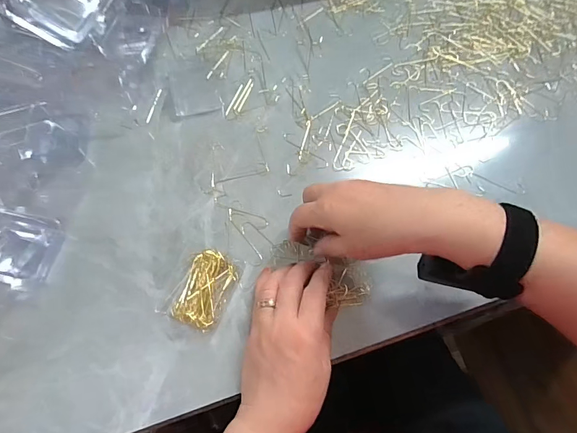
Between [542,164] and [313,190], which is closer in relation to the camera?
[313,190]

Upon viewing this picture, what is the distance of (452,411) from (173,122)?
51.3 cm

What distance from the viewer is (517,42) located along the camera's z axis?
1.665 ft

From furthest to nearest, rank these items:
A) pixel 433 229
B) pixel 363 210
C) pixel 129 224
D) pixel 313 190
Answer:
pixel 129 224 → pixel 313 190 → pixel 363 210 → pixel 433 229

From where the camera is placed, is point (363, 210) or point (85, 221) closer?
point (363, 210)

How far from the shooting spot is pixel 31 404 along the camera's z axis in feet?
1.073

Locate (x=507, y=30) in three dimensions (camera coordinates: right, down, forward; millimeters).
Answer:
(308, -262, 517)

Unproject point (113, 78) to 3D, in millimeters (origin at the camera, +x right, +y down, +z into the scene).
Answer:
(-216, -170, 467)

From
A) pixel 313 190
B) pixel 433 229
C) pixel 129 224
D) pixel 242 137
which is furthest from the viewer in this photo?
pixel 242 137

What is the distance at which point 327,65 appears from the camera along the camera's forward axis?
0.488 m

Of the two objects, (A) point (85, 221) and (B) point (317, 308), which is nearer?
(B) point (317, 308)

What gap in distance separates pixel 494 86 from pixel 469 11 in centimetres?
14.2

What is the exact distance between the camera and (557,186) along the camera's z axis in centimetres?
41.3

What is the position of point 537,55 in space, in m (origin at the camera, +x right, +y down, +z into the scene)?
(0.341, -0.219, 0.501)

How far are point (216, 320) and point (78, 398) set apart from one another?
13.1 centimetres

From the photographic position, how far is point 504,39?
1.673ft

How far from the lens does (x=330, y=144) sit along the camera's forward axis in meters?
0.434

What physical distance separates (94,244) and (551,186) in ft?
1.636

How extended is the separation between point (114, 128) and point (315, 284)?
0.306m

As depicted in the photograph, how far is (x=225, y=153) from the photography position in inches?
16.95

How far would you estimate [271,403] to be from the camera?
0.284 m

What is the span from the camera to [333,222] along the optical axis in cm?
30.3

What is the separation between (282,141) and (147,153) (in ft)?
0.512
